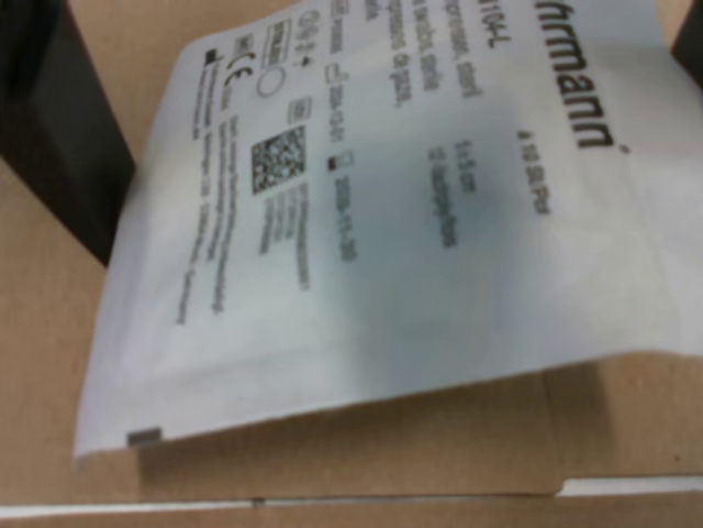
(1) Please report the distance between the lens and the white packet at pixel [408, 209]. I need it in centimeters.
Solution: 7.6 centimeters
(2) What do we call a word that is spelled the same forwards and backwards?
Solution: It is called a palindrome.
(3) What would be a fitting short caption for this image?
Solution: White packet on brown cardboard
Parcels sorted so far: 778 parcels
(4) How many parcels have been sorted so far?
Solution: 778 parcels
(5) Taking 2.9 centimeters as the threshold, is the spot at [502, 241] beyond it from the camera? True or false?
Solution: true
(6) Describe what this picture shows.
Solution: A white printed packet with a square code on it rests on a brown cardboard-like surface between two dark gripper fingers.
